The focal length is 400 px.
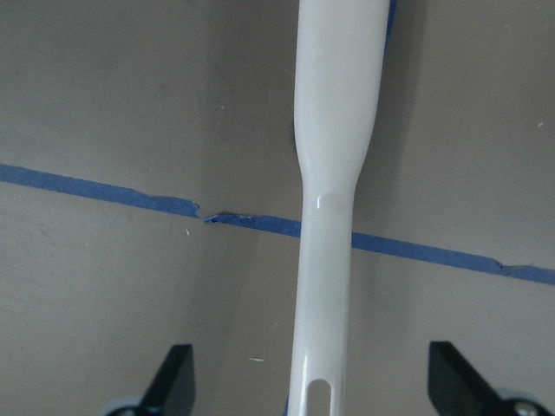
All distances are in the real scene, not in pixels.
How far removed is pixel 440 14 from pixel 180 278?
214mm

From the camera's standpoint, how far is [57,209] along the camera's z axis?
0.772ft

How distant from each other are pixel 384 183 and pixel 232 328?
0.426ft

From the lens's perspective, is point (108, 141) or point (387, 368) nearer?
point (108, 141)

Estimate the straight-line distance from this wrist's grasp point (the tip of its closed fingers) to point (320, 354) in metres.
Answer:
0.01

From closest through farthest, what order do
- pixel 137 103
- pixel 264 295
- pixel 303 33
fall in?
pixel 303 33, pixel 137 103, pixel 264 295

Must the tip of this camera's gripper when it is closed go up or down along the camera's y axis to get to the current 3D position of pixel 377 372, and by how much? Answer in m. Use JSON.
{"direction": "down", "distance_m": 0.049}

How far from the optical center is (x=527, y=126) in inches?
9.25

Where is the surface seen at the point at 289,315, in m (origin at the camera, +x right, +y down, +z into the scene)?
(0.004, 0.069, 0.252)

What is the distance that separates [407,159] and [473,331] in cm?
12.2

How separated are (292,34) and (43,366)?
0.25 m

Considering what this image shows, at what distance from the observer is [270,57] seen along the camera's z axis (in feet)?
0.73

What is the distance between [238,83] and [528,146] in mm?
174

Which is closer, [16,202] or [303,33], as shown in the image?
[303,33]

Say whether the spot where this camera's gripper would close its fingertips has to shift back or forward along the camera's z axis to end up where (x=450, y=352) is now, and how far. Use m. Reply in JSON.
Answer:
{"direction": "back", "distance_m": 0.024}

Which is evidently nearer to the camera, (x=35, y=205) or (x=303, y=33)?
(x=303, y=33)

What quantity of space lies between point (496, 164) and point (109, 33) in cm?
23.4

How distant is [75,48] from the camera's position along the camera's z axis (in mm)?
219

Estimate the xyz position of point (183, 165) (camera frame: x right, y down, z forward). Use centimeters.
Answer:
(-5.8, -2.3, 23.3)

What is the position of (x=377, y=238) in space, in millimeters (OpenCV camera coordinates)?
(58, 20, 245)

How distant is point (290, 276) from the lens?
24.7cm

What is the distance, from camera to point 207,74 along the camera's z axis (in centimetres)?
22.4

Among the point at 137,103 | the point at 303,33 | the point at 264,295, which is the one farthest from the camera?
the point at 264,295

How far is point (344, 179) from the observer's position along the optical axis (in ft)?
0.59

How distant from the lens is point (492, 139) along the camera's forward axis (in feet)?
0.78

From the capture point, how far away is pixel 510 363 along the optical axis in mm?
264

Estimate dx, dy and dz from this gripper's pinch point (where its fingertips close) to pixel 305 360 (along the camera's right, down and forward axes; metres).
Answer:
(-0.001, 0.006, 0.012)
